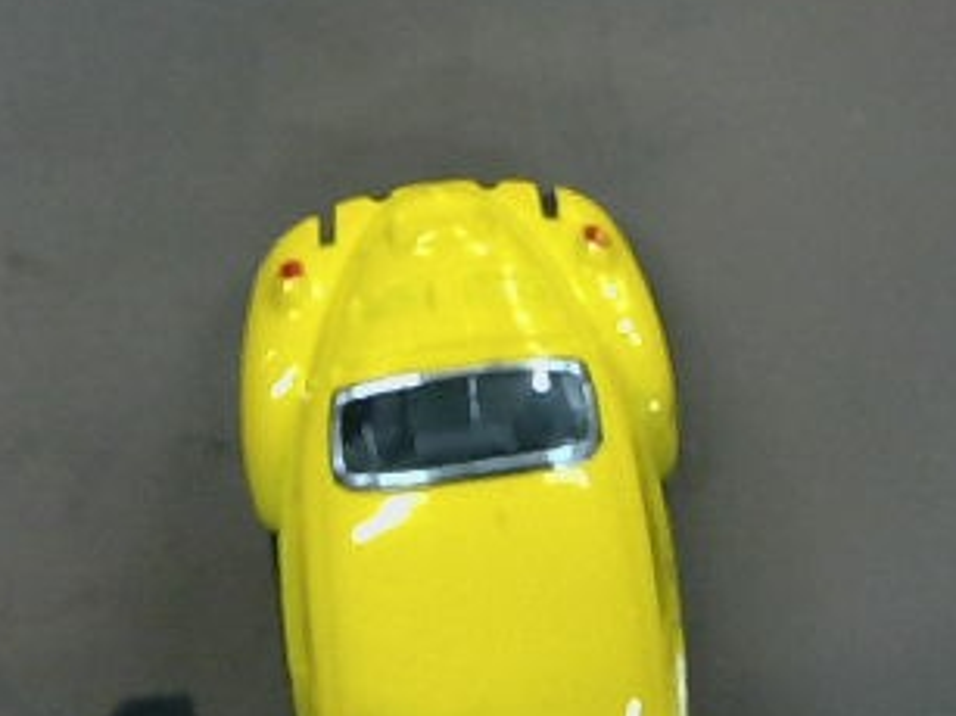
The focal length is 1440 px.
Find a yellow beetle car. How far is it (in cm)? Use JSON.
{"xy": [459, 390], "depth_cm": 14.3}
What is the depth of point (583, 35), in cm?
16.9
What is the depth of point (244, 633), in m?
0.175
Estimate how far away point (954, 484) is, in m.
0.179
